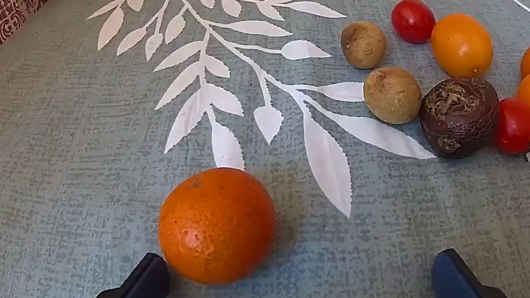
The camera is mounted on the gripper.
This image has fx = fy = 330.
Q1. Is the orange @ (219, 218) small enough across to fit a 2 cm opening? (yes/no)
A1. no

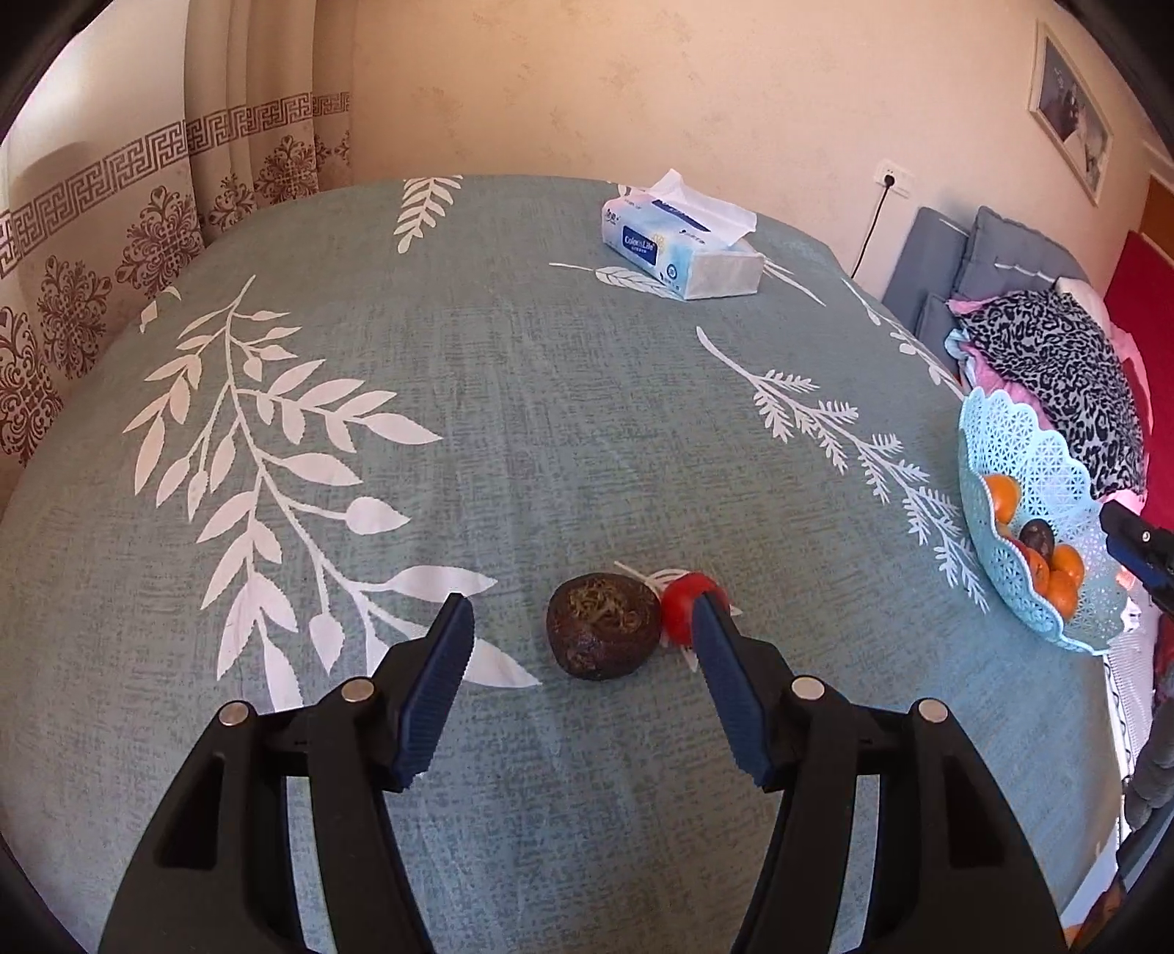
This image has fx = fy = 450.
Q2. Is the dark brown fruit @ (601, 617) small enough across to fit a 2 cm opening? (yes/no)
A2. no

